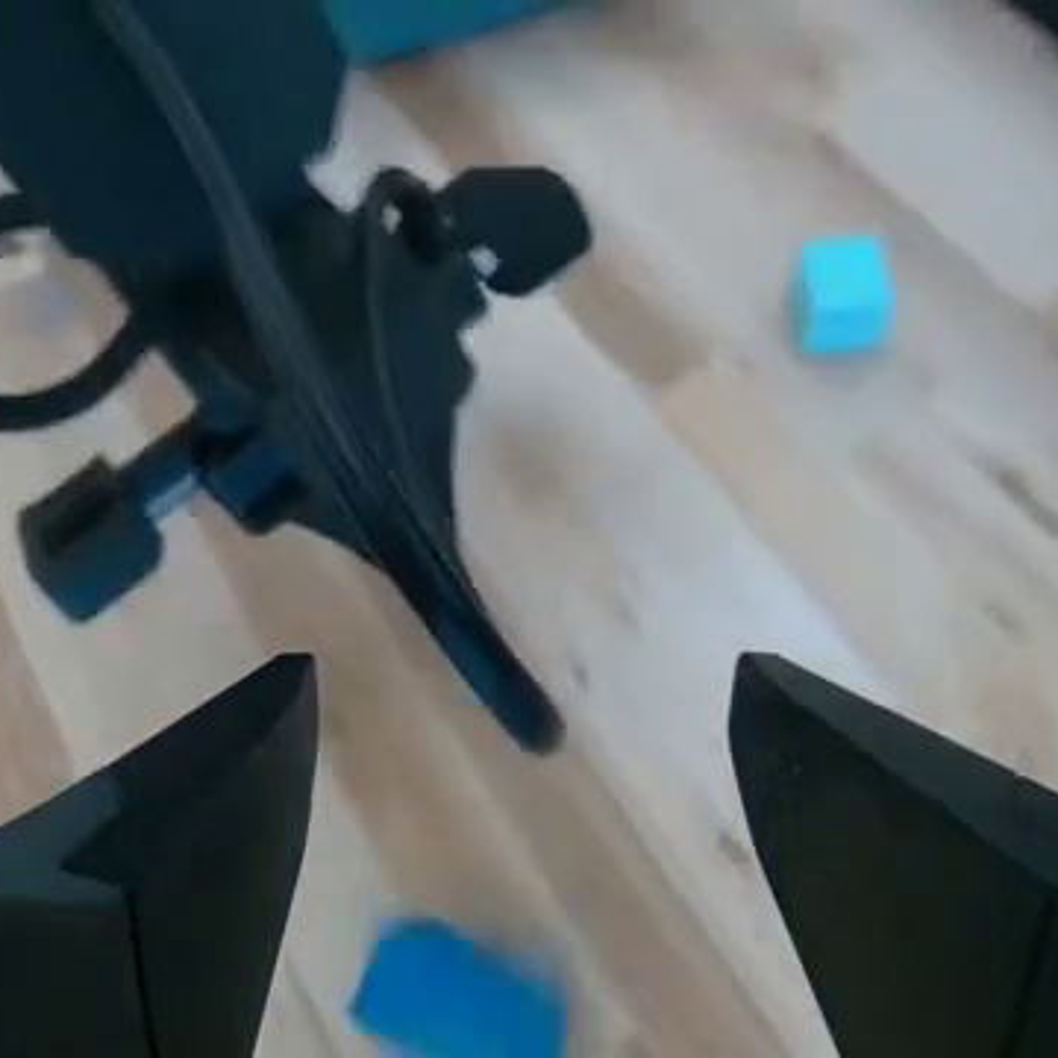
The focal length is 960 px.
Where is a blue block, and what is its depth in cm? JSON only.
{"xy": [847, 298], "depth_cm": 33.7}
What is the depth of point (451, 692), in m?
0.349
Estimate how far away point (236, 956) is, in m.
0.078
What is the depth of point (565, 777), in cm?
33.1
